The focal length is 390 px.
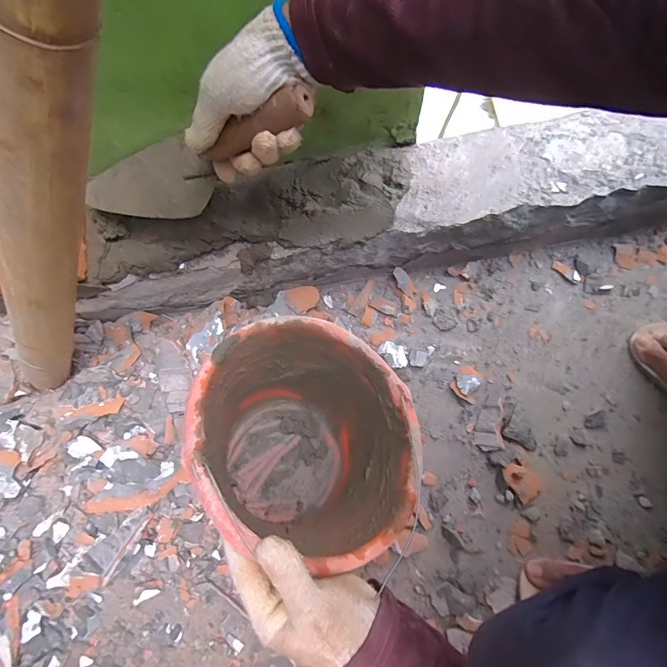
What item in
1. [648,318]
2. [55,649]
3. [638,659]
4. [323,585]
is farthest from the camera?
[648,318]

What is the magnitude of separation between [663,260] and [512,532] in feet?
1.534

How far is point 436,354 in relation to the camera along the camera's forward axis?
1.884ft

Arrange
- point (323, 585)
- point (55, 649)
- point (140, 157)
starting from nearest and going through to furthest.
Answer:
point (323, 585)
point (140, 157)
point (55, 649)

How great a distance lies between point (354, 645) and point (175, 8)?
526 millimetres

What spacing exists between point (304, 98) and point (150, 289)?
0.346 metres

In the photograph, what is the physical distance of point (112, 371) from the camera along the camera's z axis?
0.572m

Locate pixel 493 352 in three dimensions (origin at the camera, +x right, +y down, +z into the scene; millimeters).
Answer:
(236, 28, 575)

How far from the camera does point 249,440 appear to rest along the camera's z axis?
1.688 ft

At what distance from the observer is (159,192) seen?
1.453 feet

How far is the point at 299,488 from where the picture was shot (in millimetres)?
502

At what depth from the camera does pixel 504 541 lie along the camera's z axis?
0.510m

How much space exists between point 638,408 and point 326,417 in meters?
0.435

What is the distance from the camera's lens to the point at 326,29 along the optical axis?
28.5 centimetres

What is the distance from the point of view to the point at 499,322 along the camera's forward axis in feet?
1.918

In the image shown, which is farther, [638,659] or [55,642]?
[55,642]

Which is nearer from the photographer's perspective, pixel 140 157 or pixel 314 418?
pixel 140 157

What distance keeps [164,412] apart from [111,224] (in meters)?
0.259

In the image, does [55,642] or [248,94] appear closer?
[248,94]

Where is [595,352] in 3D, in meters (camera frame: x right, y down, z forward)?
(0.380, 0.028, 0.564)

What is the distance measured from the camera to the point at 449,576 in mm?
501

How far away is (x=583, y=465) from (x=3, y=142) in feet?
2.192

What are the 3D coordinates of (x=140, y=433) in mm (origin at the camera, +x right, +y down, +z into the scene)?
(-276, 143, 557)
